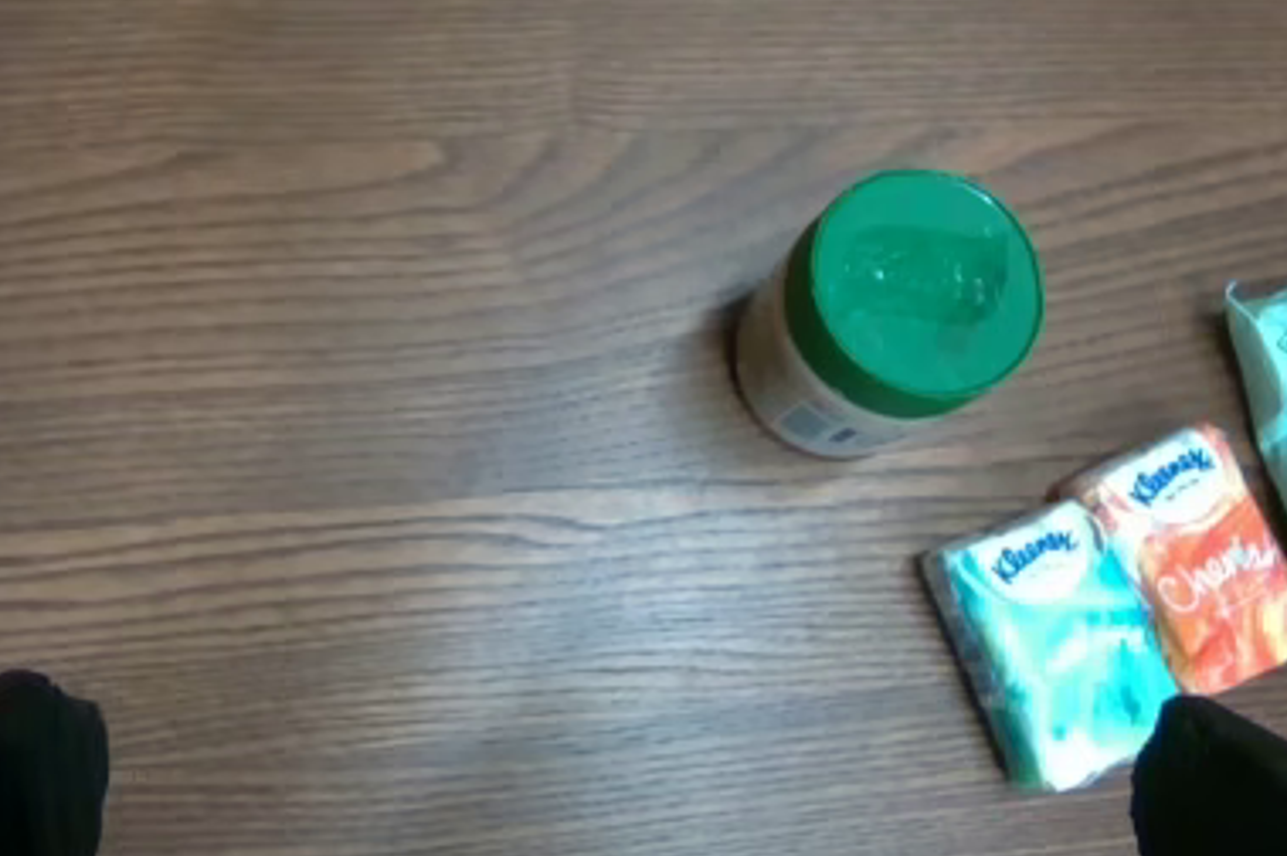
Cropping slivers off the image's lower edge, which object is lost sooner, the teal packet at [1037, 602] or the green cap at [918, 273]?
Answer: the teal packet
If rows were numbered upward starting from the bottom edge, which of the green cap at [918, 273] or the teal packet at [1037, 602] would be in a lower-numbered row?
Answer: the teal packet
